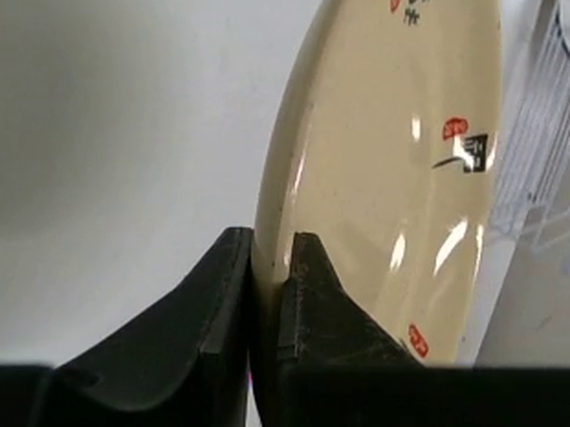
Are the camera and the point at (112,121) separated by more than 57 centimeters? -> no
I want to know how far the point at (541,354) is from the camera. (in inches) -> Somewhere near 40.9 inches.
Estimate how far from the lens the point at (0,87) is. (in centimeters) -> Its depth is about 24.8 centimeters.
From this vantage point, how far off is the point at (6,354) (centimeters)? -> The point at (6,354) sits about 29.7 centimeters away.
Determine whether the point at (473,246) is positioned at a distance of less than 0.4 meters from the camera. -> yes
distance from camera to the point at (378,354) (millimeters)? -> Depth: 85 millimeters.
